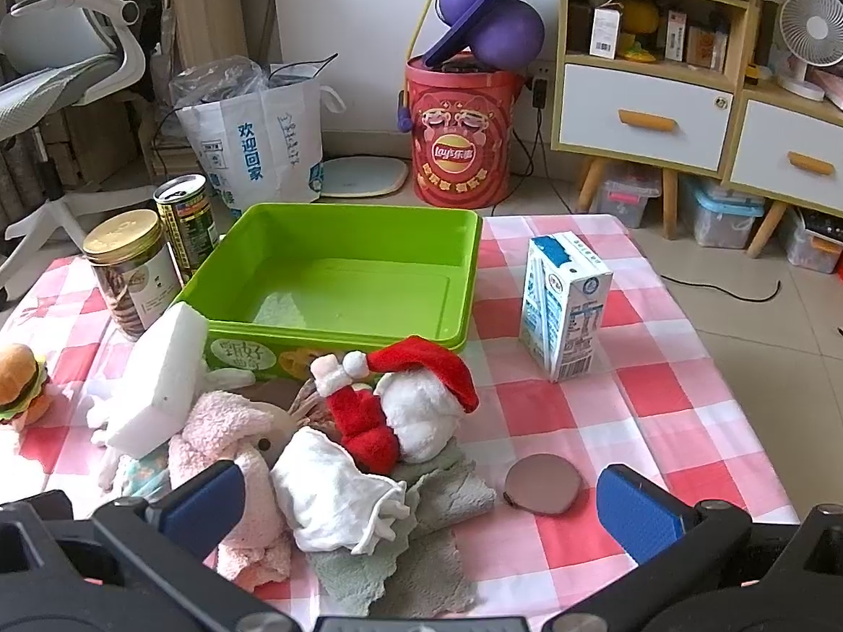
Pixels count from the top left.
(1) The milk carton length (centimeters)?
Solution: 12.1
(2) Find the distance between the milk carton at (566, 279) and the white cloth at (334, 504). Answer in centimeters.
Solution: 22.2
